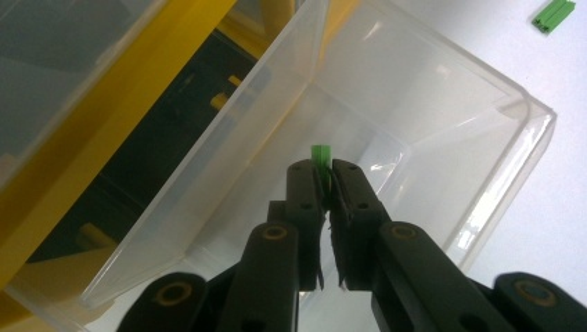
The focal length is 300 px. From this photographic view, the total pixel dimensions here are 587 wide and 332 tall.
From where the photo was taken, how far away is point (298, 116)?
184mm

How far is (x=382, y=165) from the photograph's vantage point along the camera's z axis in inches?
7.11

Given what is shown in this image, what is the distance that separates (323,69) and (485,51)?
4.04 inches

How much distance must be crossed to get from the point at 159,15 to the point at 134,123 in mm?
26

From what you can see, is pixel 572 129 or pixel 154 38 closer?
pixel 154 38

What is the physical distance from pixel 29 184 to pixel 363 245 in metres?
0.07

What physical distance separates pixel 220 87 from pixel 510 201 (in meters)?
0.18

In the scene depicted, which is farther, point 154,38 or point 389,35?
point 389,35

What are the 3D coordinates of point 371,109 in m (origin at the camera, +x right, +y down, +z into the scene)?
(0.049, -0.034, 0.184)

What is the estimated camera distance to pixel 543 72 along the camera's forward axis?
185 millimetres

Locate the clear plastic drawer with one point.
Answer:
(445,90)

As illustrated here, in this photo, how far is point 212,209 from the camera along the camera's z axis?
173mm

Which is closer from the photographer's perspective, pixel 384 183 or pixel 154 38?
pixel 154 38

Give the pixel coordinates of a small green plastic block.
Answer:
[321, 154]

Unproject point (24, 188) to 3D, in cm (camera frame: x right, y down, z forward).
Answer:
(-5.7, 0.5, 6.3)

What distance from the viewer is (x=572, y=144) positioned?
0.18 metres

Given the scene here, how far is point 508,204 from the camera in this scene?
0.579 ft

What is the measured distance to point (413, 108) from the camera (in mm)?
184

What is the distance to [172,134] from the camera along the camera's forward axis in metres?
0.17
